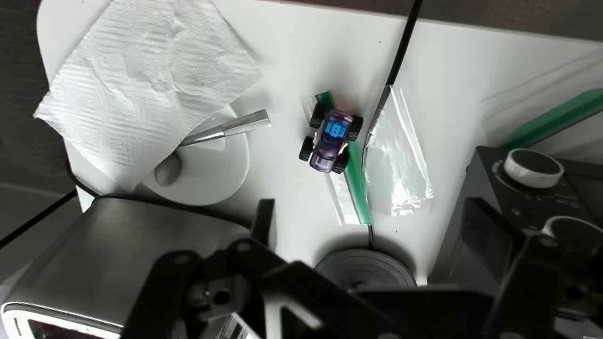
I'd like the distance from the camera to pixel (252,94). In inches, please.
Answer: Roughly 14.9 in.
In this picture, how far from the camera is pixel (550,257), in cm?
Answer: The camera is 10.6 cm from pixel (550,257).
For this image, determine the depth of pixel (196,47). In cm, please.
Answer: Around 35.8 cm.
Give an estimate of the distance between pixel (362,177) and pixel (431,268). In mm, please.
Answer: 159 mm or so.
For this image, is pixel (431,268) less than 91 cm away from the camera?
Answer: yes
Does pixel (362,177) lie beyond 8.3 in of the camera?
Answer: yes
